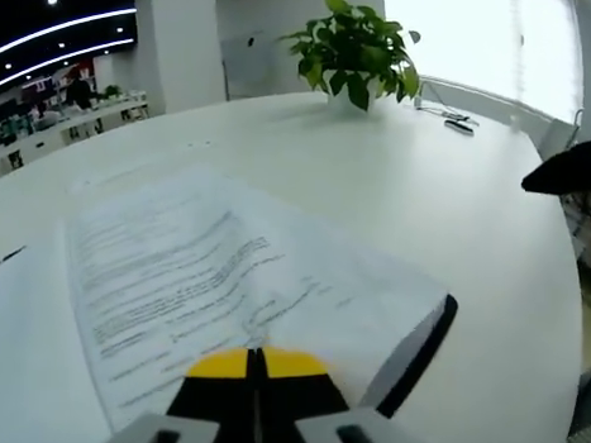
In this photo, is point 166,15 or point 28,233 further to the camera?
point 166,15

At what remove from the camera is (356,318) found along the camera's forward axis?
135mm

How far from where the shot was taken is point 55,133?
1356mm

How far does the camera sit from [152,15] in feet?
5.717

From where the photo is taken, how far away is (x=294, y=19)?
2314 millimetres

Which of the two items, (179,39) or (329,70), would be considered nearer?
(329,70)

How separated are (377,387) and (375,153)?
366 millimetres

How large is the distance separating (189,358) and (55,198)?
382 mm

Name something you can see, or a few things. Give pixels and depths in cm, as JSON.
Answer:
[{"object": "square white column", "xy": [175, 25], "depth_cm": 192.7}]

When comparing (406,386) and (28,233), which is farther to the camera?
(28,233)

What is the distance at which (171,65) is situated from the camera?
83.02 inches

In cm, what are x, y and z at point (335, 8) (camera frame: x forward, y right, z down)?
(61.4, 15.4, -64.5)

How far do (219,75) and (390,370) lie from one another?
3.109 m

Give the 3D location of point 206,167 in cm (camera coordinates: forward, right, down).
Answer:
(34.3, -11.9, -7.4)

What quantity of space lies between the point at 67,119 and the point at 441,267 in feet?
10.852

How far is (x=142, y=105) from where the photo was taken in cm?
185.9

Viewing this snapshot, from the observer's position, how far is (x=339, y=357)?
0.112 m

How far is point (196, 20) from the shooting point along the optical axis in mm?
2056
